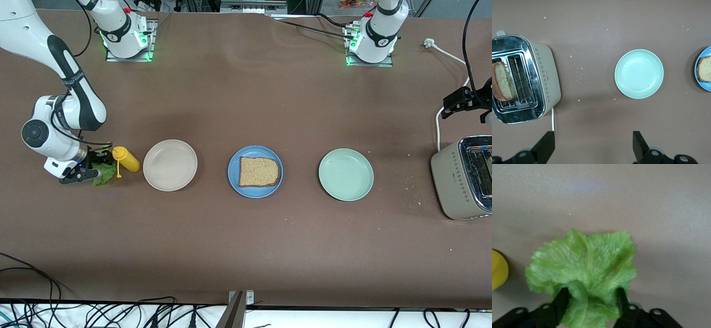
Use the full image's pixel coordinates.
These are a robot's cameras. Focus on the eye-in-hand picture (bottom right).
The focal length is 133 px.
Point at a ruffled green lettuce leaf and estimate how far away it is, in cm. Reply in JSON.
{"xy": [584, 267], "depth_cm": 12.5}
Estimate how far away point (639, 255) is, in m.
0.145
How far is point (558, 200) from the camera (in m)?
0.134
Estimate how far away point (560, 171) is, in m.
0.128
